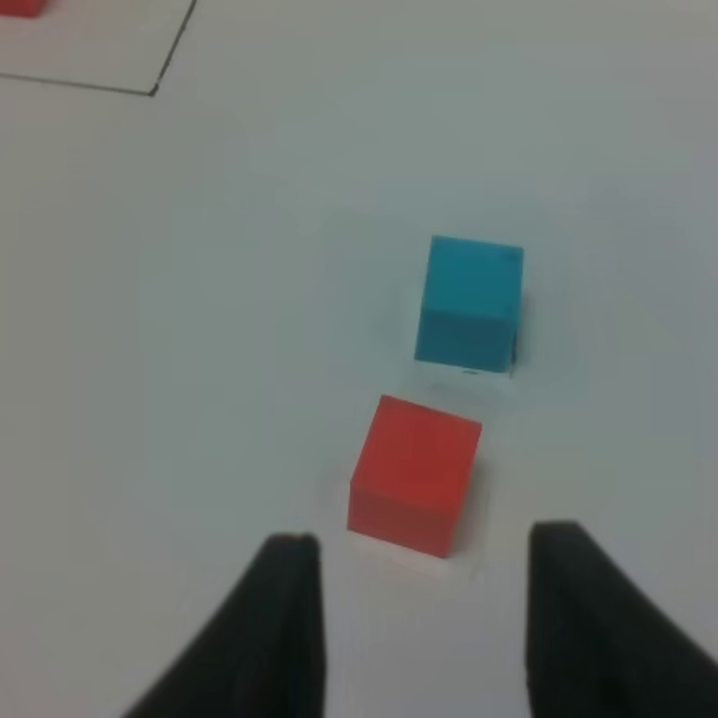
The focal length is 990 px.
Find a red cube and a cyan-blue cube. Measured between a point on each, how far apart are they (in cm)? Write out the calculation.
Red cube: at (417, 476), depth ≈ 36.3 cm
Cyan-blue cube: at (469, 300), depth ≈ 41.1 cm
Gap in the image plane ≈ 7.0 cm
Depth gap = 41.1 − 36.3 = 4.8 cm
Straight-line distance = √(gap in the image plane² + depth gap²) = √(7.0² + 4.8²) = 8.5 cm
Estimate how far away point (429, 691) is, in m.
0.351
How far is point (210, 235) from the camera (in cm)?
47.4
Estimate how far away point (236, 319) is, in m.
0.444
